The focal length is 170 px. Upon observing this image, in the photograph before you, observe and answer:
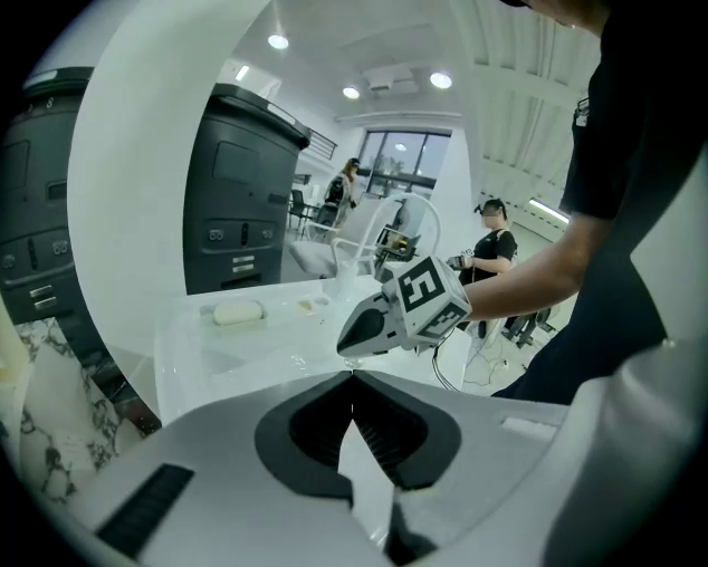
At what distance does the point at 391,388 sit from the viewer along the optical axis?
79 millimetres

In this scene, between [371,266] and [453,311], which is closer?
[453,311]

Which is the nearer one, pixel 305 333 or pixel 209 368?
pixel 209 368

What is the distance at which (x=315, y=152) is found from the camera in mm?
5487

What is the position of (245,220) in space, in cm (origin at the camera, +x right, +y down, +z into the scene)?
(-41.3, -24.0, 55.5)

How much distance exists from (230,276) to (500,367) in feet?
9.615

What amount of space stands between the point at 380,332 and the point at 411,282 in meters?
0.083

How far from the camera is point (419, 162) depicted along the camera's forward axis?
4563 millimetres

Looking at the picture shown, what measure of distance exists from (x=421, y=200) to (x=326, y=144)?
7.719m

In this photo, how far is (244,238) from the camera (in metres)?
0.584

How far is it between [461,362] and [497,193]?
485.7 cm

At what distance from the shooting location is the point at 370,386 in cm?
8.3

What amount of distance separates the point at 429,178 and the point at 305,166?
171.65 inches

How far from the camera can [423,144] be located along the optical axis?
4.325 metres

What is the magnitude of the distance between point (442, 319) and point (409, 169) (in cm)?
625.8

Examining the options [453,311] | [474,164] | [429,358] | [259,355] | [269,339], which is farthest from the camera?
[474,164]

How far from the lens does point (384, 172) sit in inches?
209.16

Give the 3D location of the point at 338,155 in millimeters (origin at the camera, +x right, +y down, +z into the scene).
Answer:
(-627, -5311, 6000)

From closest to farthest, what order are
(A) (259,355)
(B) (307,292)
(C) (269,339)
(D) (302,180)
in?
(A) (259,355), (C) (269,339), (B) (307,292), (D) (302,180)

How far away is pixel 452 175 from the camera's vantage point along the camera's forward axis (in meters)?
3.631

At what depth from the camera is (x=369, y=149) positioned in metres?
5.466

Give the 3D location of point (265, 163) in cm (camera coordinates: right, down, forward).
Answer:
(-33.4, -45.2, 51.3)

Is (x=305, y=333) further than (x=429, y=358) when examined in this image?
No
